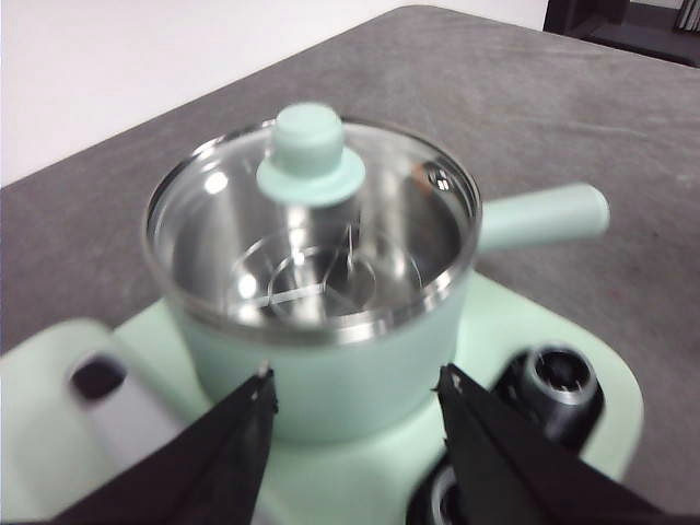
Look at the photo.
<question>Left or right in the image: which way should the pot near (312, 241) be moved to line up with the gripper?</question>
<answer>Right</answer>
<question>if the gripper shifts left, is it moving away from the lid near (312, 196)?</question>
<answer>No</answer>
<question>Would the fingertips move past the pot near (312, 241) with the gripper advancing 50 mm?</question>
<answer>No</answer>
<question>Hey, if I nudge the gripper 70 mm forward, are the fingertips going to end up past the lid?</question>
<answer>No</answer>
